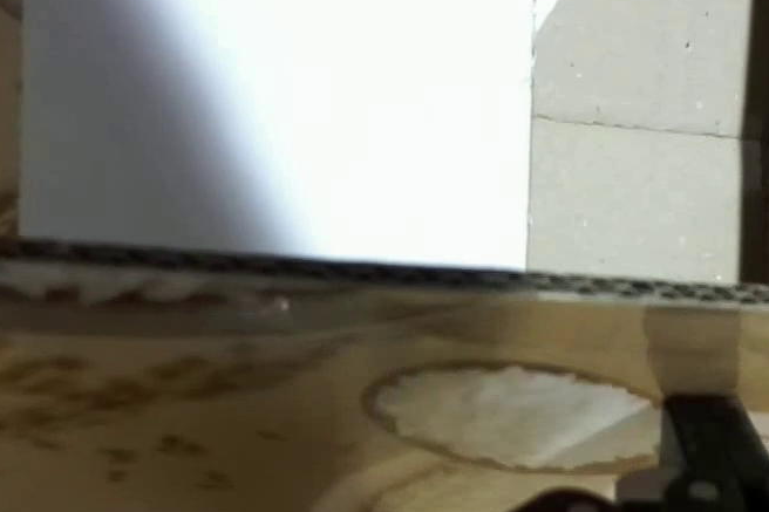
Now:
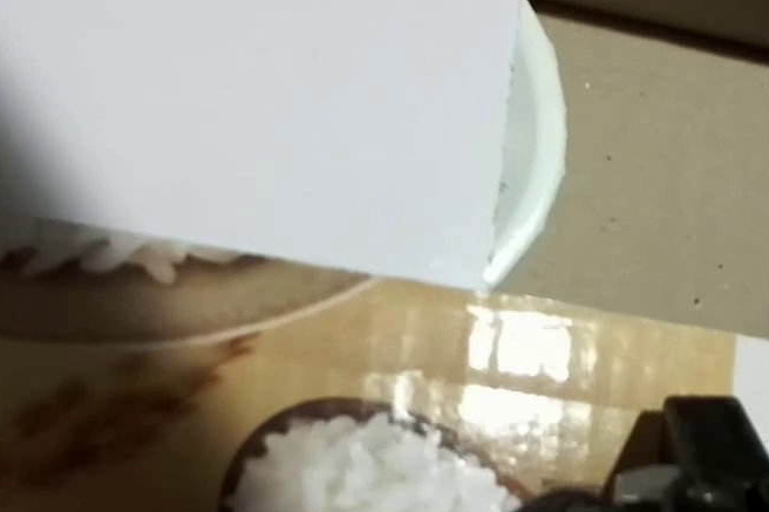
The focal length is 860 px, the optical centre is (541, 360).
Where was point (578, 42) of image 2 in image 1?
out of view
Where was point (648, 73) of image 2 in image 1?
out of view
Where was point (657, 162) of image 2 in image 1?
out of view
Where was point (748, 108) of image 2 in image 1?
out of view
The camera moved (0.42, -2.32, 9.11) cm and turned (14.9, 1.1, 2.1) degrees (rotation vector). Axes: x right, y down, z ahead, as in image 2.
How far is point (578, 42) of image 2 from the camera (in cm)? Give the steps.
In image 1: out of view, so can't triangulate
Estimated depth ≈ 30.2 cm
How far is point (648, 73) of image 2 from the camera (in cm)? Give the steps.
In image 1: out of view, so can't triangulate
Estimated depth ≈ 30.5 cm
